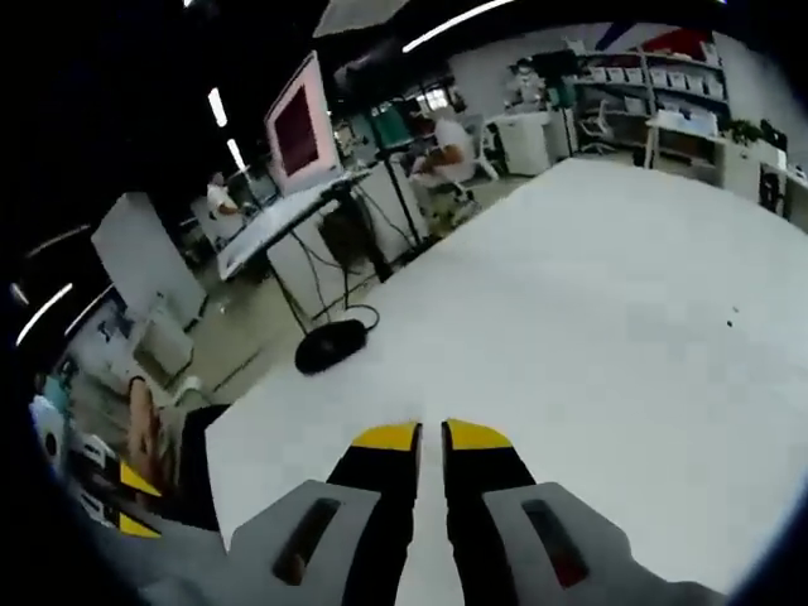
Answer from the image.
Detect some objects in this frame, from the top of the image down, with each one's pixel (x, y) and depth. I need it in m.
white office chair: [474, 125], 2.003 m
white office chair: [597, 128], 3.130 m
computer monitor: [301, 136], 0.423 m
white cabinet: [523, 139], 2.789 m
white desk: [268, 224], 0.434 m
black computer mouse: [327, 345], 0.328 m

